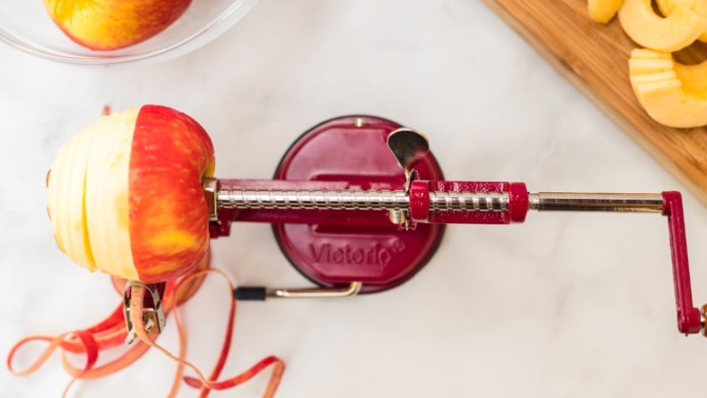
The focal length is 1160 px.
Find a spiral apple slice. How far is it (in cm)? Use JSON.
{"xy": [70, 198], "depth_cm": 49.9}
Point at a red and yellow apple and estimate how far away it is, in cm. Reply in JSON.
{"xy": [133, 195], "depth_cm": 49.5}
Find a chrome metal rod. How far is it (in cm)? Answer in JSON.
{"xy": [435, 201], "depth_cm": 50.5}
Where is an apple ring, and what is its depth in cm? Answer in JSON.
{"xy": [694, 84], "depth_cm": 59.6}
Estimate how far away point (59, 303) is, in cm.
63.1
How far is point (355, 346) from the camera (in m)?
0.62
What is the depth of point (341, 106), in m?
0.64
